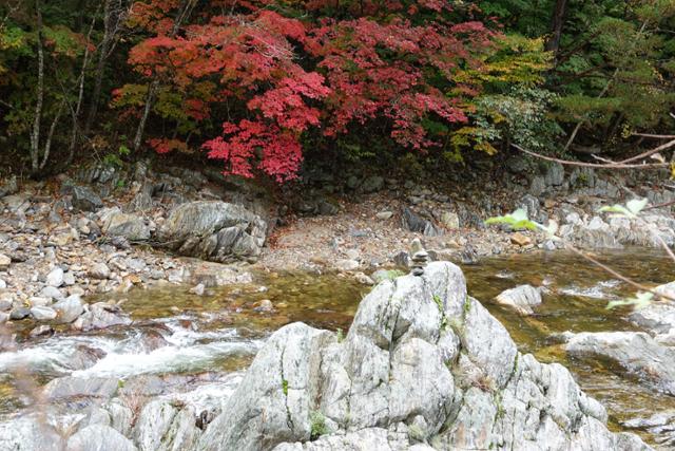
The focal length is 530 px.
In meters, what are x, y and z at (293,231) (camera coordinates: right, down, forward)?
(-1.11, 0.16, 13.41)

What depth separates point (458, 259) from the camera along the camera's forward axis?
13.0 meters

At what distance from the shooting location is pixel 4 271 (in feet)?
29.7

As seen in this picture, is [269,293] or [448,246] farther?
[448,246]

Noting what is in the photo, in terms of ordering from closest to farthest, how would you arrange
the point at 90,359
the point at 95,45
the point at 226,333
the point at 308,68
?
1. the point at 90,359
2. the point at 226,333
3. the point at 95,45
4. the point at 308,68

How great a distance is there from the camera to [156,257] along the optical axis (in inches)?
423

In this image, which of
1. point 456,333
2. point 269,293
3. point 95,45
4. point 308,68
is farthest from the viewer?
point 308,68

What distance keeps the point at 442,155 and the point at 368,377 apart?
1348 cm

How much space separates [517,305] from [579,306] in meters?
1.29

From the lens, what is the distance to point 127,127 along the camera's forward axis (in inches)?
532

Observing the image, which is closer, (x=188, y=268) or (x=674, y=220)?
(x=188, y=268)

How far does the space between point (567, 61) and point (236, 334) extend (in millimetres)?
16603

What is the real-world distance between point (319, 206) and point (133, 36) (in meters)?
6.37

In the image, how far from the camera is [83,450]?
4555 millimetres

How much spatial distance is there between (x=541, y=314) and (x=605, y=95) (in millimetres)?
13533

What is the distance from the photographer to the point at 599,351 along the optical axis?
7.79 metres

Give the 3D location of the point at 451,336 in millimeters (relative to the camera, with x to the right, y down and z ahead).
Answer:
(1216, 1177, 5605)

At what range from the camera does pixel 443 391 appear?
16.6 ft

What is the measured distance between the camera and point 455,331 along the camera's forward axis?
5.70 metres

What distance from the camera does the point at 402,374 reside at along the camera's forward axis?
16.8 feet

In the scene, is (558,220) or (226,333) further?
(558,220)

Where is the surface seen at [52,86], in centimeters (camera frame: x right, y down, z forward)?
(-649, -317, 1200)

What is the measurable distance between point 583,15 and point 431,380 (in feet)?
59.2
